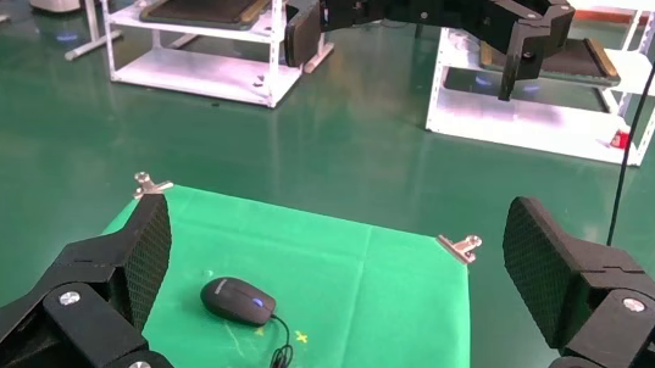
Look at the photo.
the mouse at (x=237, y=301) length estimate (mm)	101
the mouse at (x=237, y=301) width (real) (mm)	51
estimated depth of the mouse at (x=237, y=301) (mm)	703
